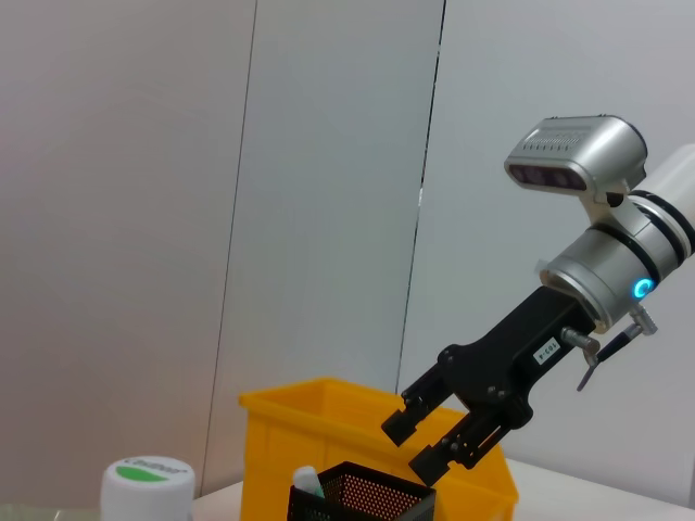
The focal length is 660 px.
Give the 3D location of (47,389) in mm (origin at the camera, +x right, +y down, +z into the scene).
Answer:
(-221, 95, 503)

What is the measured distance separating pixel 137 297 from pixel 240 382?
174 mm

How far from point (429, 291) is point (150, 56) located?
557 millimetres

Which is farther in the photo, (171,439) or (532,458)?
(532,458)

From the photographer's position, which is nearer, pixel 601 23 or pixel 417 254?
pixel 601 23

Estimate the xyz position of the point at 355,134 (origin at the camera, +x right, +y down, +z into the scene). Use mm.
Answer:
(19, -161, 819)

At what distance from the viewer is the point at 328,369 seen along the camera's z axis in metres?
0.83

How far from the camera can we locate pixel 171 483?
0.23 metres

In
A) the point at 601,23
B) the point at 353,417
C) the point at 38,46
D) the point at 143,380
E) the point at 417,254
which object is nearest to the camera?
the point at 38,46

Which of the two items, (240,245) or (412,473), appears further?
(240,245)

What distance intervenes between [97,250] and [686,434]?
704 mm

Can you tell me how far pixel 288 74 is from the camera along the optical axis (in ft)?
2.28

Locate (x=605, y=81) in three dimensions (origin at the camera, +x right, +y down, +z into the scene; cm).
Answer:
(34.2, -23.5, 86.1)

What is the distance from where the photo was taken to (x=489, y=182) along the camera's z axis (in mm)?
934

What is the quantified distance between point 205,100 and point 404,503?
1.258ft

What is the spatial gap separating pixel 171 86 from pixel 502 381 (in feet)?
1.19

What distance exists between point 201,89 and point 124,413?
0.29 metres

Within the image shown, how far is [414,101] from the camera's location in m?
0.94

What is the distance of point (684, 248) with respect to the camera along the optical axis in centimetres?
43.1

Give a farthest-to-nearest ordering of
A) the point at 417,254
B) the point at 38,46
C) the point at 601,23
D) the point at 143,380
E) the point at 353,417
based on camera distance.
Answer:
the point at 417,254
the point at 601,23
the point at 353,417
the point at 143,380
the point at 38,46

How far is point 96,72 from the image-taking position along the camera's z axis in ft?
1.65

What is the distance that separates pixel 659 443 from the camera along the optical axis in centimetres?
81.7

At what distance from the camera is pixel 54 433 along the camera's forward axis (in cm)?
51.4
